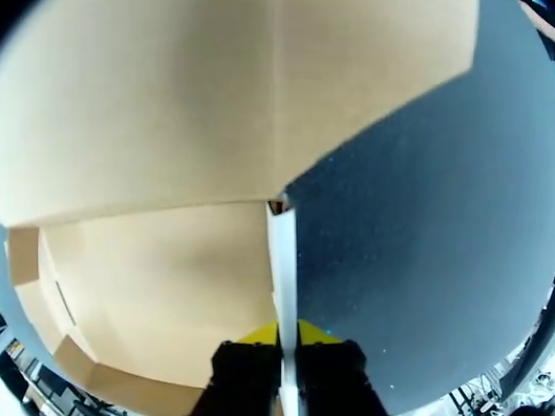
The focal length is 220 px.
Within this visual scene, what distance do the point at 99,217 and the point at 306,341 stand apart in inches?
4.98

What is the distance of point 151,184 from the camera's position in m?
0.09

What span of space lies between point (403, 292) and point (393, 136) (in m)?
0.08

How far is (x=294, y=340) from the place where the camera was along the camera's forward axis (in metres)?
0.07

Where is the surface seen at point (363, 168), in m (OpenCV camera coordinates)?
(0.038, -0.019, 0.092)

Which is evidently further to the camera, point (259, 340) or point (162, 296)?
point (162, 296)

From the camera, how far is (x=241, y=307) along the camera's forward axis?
4.09 inches

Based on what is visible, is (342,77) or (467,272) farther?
(467,272)

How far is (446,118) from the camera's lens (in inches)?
3.39

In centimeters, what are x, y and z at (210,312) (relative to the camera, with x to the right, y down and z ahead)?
(-3.7, 5.5, 10.5)

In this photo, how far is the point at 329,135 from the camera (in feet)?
0.29

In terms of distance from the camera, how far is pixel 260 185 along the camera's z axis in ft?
0.29

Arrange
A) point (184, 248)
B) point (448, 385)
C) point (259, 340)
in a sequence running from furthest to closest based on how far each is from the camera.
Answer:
point (448, 385), point (184, 248), point (259, 340)

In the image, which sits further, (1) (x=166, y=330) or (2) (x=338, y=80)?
(1) (x=166, y=330)

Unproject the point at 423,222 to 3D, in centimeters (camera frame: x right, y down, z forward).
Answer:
(7.5, 0.5, 9.6)

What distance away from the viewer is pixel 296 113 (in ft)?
0.27

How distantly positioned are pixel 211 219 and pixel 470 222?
0.15 m

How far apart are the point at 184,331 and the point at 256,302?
5.2 cm

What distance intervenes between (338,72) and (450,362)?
0.24 meters

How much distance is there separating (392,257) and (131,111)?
14.8 centimetres

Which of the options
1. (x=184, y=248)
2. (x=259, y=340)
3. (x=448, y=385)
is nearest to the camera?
(x=259, y=340)

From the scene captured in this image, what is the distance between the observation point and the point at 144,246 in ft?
0.33

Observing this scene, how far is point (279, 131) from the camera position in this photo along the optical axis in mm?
83
